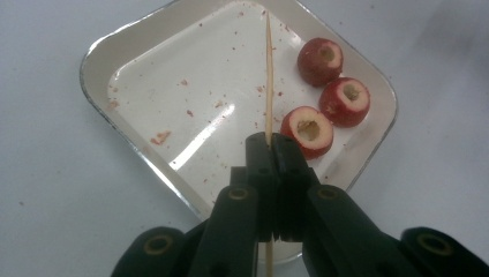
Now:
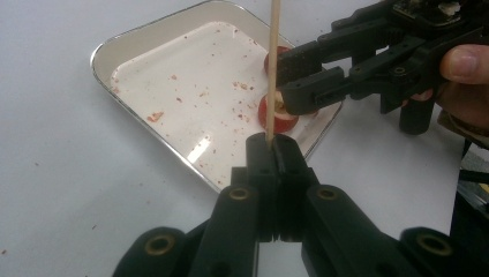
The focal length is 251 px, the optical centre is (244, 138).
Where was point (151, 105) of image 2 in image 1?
[156, 122]
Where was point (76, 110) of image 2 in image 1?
[68, 130]
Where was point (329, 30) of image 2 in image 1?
[382, 5]
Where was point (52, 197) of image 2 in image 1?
[39, 246]
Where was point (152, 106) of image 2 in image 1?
[157, 123]
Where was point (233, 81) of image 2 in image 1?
[257, 85]
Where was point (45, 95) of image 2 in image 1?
[31, 111]
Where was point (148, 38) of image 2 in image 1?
[153, 31]
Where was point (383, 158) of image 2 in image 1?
[439, 184]
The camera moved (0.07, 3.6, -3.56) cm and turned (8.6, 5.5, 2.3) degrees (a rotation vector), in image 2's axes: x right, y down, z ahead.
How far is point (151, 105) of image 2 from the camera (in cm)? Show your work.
Same point in image 1: (156, 122)
Lens distortion: small
Corrected for the turn = (156, 122) rotated by (-8.6, -5.5, -2.3) degrees = (128, 164)
Parallax in y = 164 − 105 = 59 px
Pixels from centre = 164 − 138 = 26 px
Depth = (focal length × move down − pixels from centre × move ahead) / parallax = (251 × 3.6 − 26 × (-3.56)) / 59 = (903.6 − (-92.56)) / 59 = 996.16 / 59 = 16.9 cm
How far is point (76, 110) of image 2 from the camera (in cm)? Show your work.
Same point in image 1: (68, 130)
Lens distortion: small
Corrected for the turn = (68, 130) rotated by (-8.6, -5.5, -2.3) degrees = (28, 177)
Parallax in y = 177 − 110 = 67 px
Pixels from centre = 177 − 138 = 39 px
Depth = (focal length × move down − pixels from centre × move ahead) / parallax = (251 × 3.6 − 39 × (-3.56)) / 67 = (903.6 − (-138.84)) / 67 = 1042.44 / 67 = 15.6 cm
